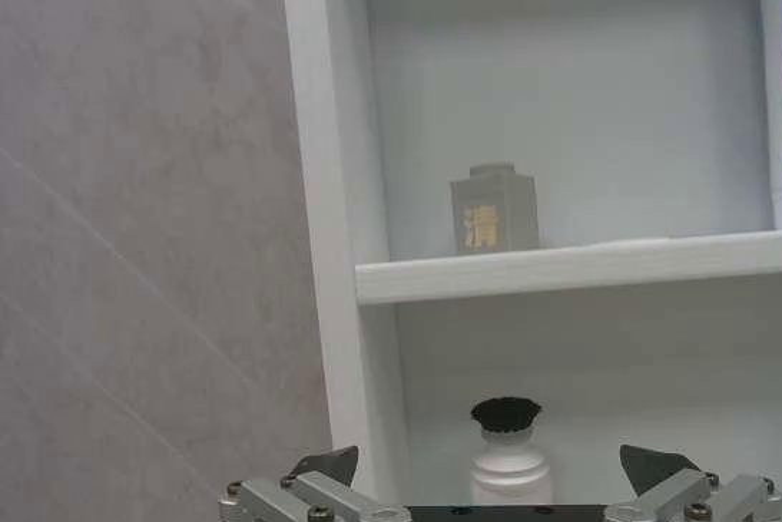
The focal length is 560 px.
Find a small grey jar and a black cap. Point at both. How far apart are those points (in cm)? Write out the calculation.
Small grey jar: at (494, 210), depth: about 27.2 cm
Black cap: at (506, 413), depth: about 28.3 cm
Difference in the image plane: about 10.0 cm
Depth difference = 28.3 - 27.2 = 1.1 cm
Straight-line distance = sqrt(difference in the image plane^2 + depth difference^2) = sqrt(10.0^2 + 1.1^2) = 10.1 cm
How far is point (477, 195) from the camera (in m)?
0.276
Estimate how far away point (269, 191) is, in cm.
33.7
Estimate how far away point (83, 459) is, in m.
0.363
